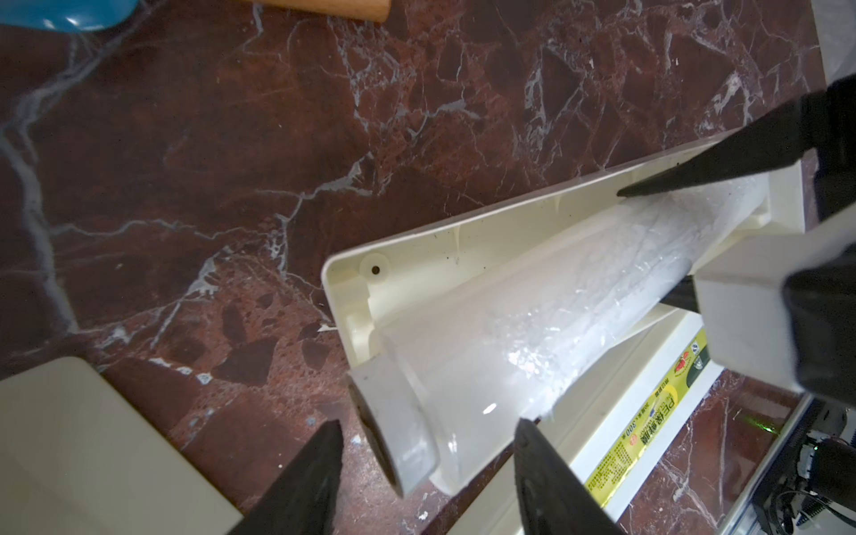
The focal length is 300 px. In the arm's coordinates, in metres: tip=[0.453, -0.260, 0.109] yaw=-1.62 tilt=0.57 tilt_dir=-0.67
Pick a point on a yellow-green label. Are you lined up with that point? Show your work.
Yellow-green label: at (625, 452)
Going straight down, the gripper lands at: (427, 435)
Error right in the picture ≈ 0.180 m
Error up in the picture ≈ -0.080 m
Picture right, in the arm's axes = (cos(yaw), sin(yaw)) = (cos(-1.62), sin(-1.62)) = (-0.049, -0.999)
Picture up, in the arm's axes = (-sin(yaw), cos(yaw)) = (0.999, -0.049)
Move = error right × picture right + error up × picture up = 0.180 × (-0.049, -0.999) + (-0.080) × (0.999, -0.049) = (-0.089, -0.176) m
Goal = tip + move = (0.453, -0.260) + (-0.089, -0.176) = (0.364, -0.436) m
Distance to move = √((-0.089)² + (-0.176)²) = 0.197 m
Lined up (within 0.02 m)? 0.197 ≥ 0.02, so no
